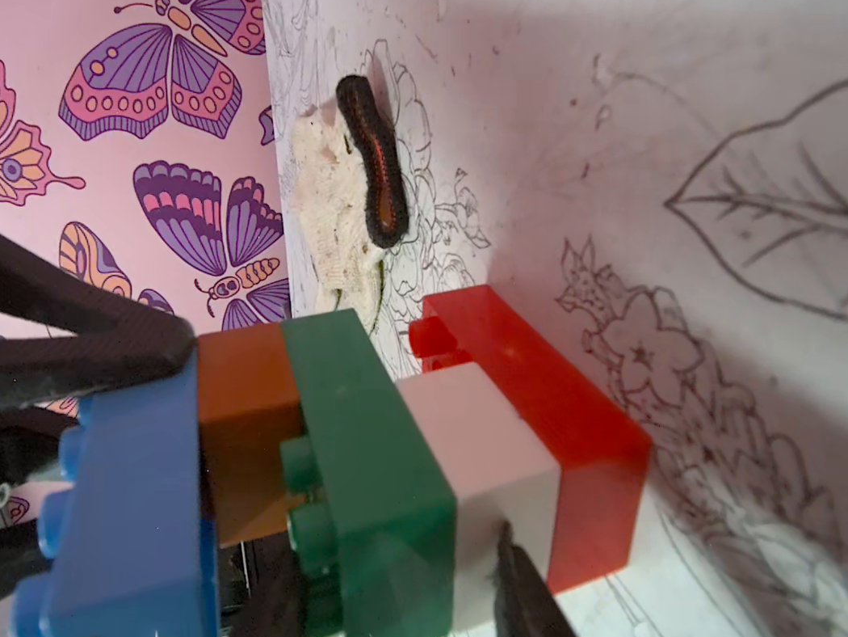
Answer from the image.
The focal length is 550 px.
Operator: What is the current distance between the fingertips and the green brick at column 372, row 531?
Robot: 0.8 inches
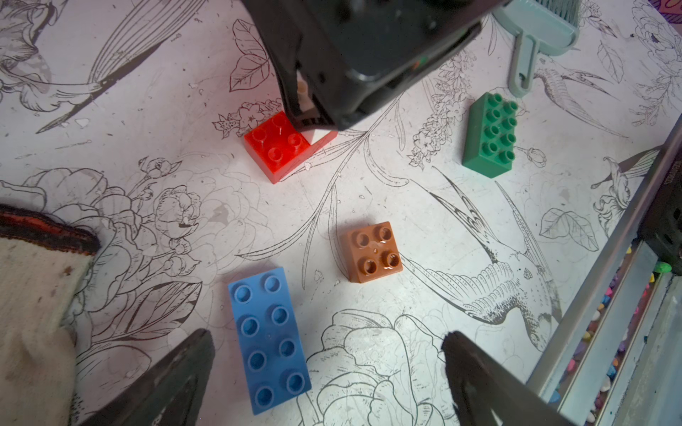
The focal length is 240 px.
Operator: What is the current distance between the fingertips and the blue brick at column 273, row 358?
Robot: 2.2 inches
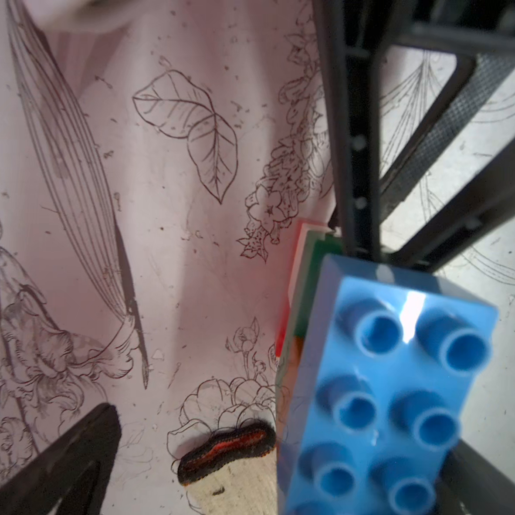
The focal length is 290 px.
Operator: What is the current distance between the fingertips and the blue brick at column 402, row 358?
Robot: 2.1 inches
